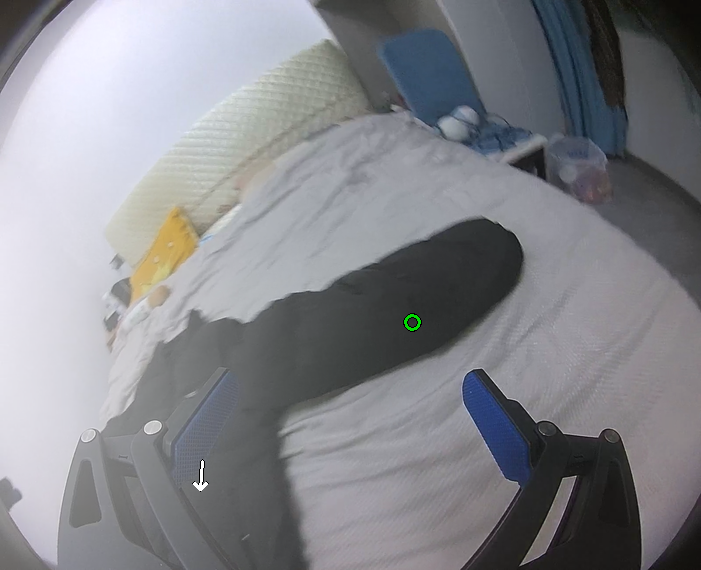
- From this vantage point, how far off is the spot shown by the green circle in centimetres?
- Maybe 30.7 cm.
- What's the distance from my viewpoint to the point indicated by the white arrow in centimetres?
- Its depth is about 28.2 cm.
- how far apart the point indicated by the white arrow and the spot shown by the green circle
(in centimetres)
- Just about 40.6 cm.
